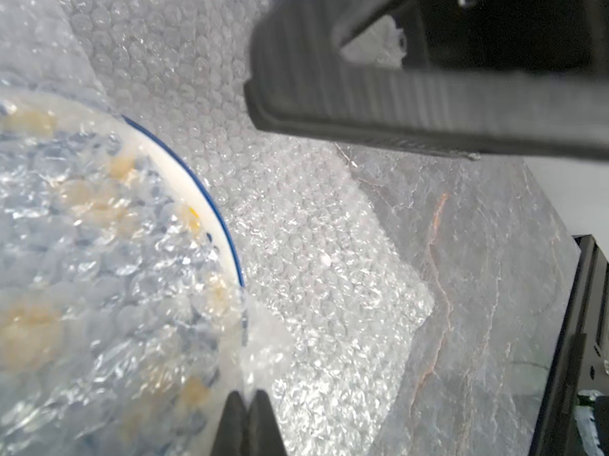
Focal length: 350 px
The estimated depth of pixel 466,201 from the camera is 360mm.
In this image, the depth of pixel 423,374 is roughly 240mm.
Along the camera's viewing axis, pixel 393,396 is 217mm out.
As the crow flies, pixel 83,313 to pixel 284,175 is 143mm.
Pixel 581,306 has a depth from the camera of 431mm.
The real-world distance between pixel 466,201 and pixel 423,374 is approximately 180mm.
